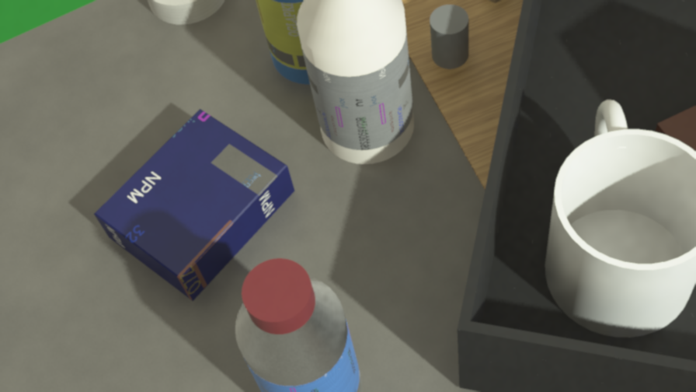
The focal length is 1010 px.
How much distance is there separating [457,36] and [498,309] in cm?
16.8

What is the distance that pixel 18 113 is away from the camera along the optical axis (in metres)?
0.647

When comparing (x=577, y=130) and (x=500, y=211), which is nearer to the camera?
(x=500, y=211)

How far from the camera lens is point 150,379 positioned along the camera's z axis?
1.781ft

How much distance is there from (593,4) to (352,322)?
10.18 inches

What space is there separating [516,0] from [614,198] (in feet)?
0.549

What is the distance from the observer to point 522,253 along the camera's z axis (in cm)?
55.2

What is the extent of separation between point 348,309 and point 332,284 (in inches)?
0.70

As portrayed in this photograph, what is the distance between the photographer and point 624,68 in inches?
23.95

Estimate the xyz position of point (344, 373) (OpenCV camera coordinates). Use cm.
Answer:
(-0.2, 8.4, 47.8)

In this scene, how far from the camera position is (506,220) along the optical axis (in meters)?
0.564

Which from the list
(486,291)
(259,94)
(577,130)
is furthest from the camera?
(259,94)

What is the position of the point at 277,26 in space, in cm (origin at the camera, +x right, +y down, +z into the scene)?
(-4.1, -9.9, 59.1)

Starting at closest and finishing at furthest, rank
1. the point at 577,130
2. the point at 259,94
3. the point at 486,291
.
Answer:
the point at 486,291 → the point at 577,130 → the point at 259,94

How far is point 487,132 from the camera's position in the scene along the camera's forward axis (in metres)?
0.599

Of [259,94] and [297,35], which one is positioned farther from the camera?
[259,94]

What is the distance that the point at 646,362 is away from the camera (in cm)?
43.9

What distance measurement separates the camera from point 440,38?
0.603 metres

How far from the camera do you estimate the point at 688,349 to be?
0.514m

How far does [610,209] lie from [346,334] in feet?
0.595

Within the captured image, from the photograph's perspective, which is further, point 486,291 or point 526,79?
point 526,79

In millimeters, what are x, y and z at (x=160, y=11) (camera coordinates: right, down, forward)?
(-124, -122, 666)

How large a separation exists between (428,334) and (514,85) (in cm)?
13.9
